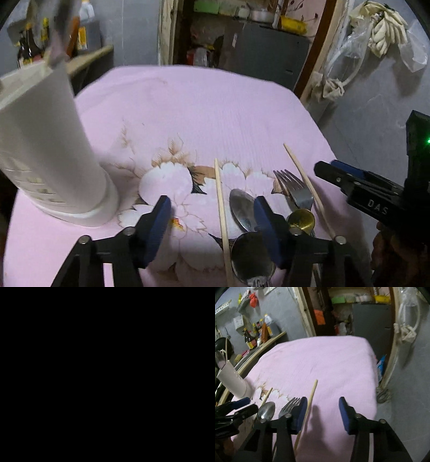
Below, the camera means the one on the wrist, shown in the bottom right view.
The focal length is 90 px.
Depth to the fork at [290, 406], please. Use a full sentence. The fork at [290, 406] appears at a camera distance of 5.7in.
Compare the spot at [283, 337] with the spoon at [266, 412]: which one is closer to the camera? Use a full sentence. Between the spot at [283, 337] and the spoon at [266, 412], the lens is nearest to the spoon at [266, 412].
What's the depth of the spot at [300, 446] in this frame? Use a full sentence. Relative to the camera, the spot at [300, 446] sits at a depth of 3.6in.
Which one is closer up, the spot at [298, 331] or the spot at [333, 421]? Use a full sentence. Depth-wise, of the spot at [298, 331] and the spot at [333, 421], the nearer is the spot at [333, 421].
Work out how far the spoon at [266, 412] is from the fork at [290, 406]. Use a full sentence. The real-world distance between the spoon at [266, 412] and the fork at [290, 406] is approximately 2.2in.
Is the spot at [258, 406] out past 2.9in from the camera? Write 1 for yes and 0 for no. 1
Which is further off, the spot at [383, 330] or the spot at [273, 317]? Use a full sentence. Of the two, the spot at [383, 330] and the spot at [273, 317], the farther is the spot at [383, 330].
